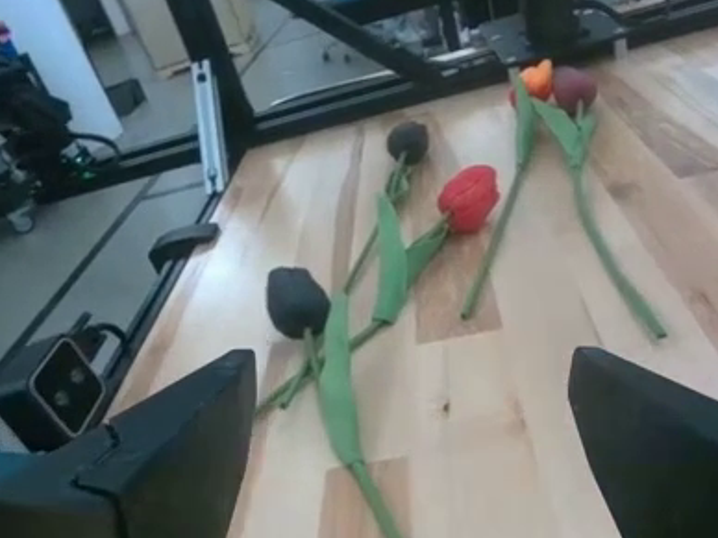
Quick one: depth of the surface at 74,91? [inches]
~148.2 inches
Quick one: depth of the surface at 524,413? [inches]
~10.4 inches
Quick one: depth of the surface at 463,281? [inches]
~14.1 inches
Quick one: depth of the surface at 352,318? [inches]
~14.1 inches
Quick one: depth of the surface at 678,518? [inches]
~3.0 inches
Quick one: depth of the surface at 121,254? [inches]
~106.6 inches
If I'm looking through this camera, how far away is the surface at 482,48? [inches]
~28.1 inches
